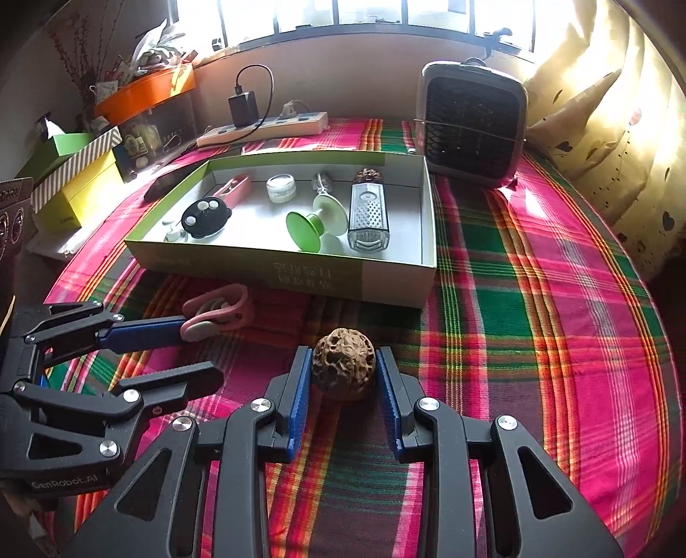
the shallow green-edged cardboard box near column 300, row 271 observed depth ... 0.147 meters
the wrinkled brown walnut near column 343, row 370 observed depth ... 0.101 meters
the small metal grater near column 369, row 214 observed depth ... 0.174 meters
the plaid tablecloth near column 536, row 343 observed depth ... 0.128 meters
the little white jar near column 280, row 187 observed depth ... 0.224 meters
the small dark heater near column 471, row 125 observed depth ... 0.198 meters
